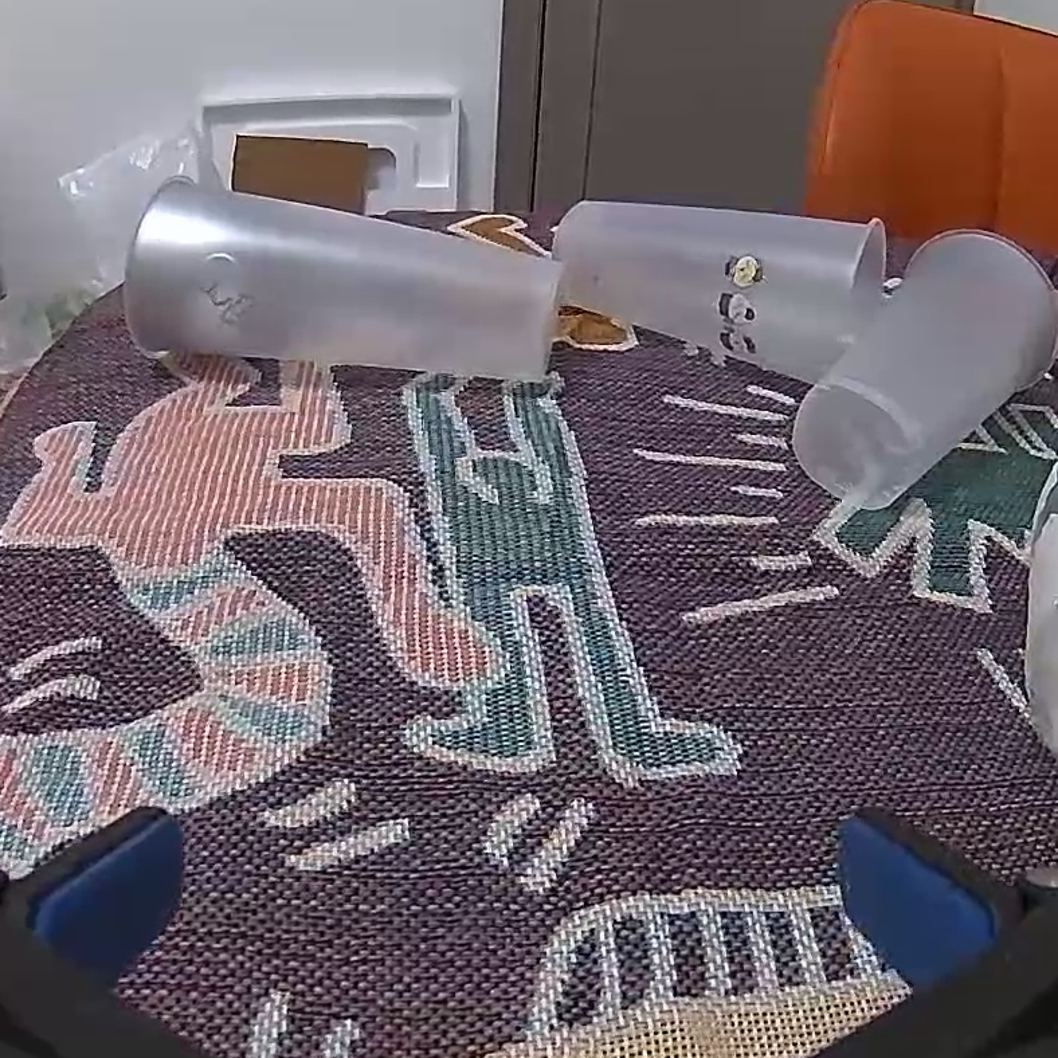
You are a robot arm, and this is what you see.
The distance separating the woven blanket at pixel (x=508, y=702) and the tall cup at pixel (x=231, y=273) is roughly 22 cm.
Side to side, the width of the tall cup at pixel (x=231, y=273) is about 6 cm.
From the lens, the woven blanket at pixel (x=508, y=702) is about 29 cm away.
